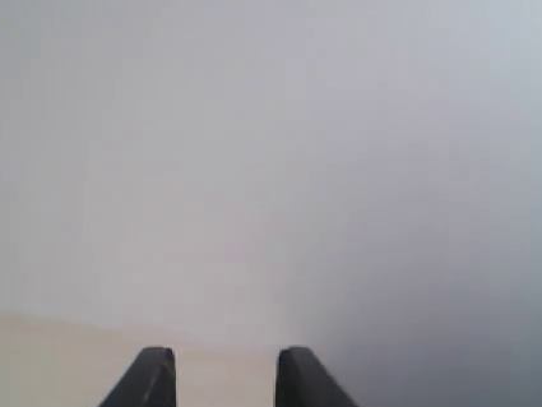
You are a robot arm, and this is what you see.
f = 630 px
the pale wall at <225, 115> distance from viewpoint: 684 millimeters
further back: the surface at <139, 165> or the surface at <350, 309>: the surface at <350, 309>
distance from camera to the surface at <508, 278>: 867 millimeters
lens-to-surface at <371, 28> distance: 696 millimeters
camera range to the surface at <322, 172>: 741 millimeters
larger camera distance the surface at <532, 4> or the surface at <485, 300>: the surface at <485, 300>
